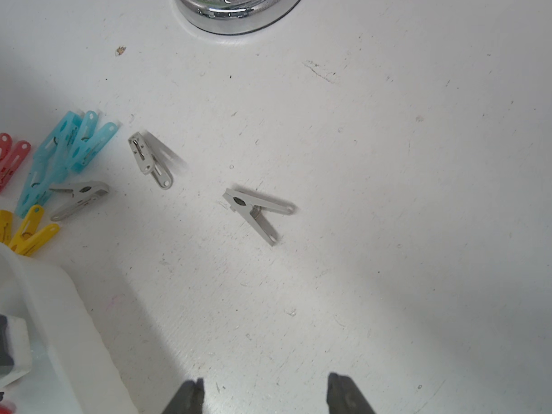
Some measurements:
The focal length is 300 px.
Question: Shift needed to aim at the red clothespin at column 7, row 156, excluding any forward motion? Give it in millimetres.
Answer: 227 mm left; 1 mm up

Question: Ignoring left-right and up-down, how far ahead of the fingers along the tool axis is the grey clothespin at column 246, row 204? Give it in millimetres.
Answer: ~161 mm

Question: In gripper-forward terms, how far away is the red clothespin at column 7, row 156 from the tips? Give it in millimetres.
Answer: ~219 mm

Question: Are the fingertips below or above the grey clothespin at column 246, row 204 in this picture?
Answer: below

